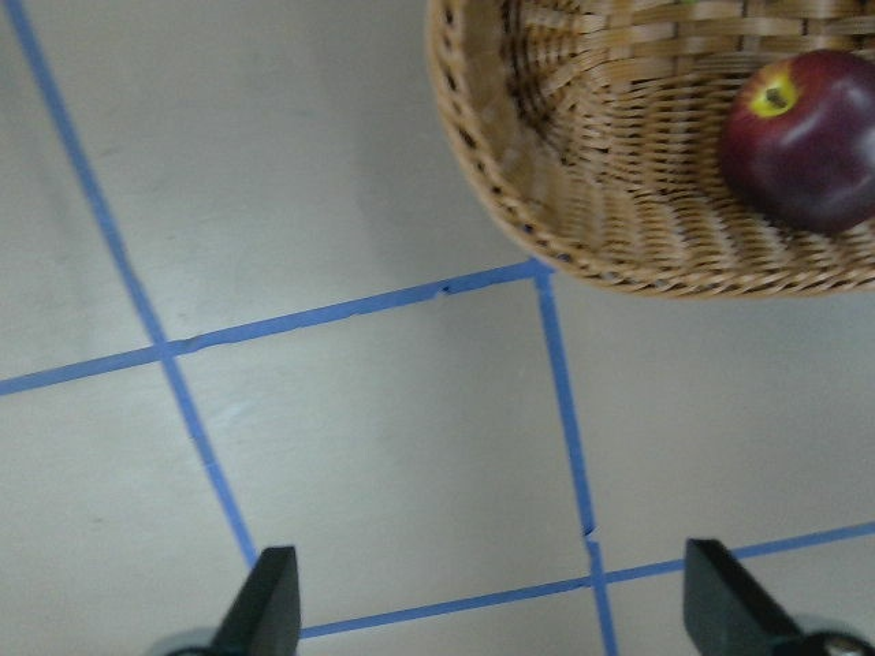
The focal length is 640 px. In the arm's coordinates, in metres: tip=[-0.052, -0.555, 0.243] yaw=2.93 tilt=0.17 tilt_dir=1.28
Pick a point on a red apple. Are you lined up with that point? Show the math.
Red apple: at (797, 140)
Spot straight below the gripper: (466, 319)
Gap right in the picture ≈ 0.152 m
Gap up in the picture ≈ 0.100 m
Picture right, in the arm's axes = (cos(yaw), sin(yaw)) = (cos(2.93), sin(2.93)) = (-0.978, 0.210)
Picture up, in the arm's axes = (-sin(yaw), cos(yaw)) = (-0.210, -0.978)
Move = gap right × picture right + gap up × picture up = 0.152 × (-0.978, 0.210) + 0.100 × (-0.210, -0.978) = (-0.170, -0.066) m
New position = tip + move = (-0.052, -0.555) + (-0.170, -0.066) = (-0.222, -0.621) m
Length of the move = √((-0.170)² + (-0.066)²) = 0.182 m
Lined up (within 0.02 m)? 0.182 ≥ 0.02, so no
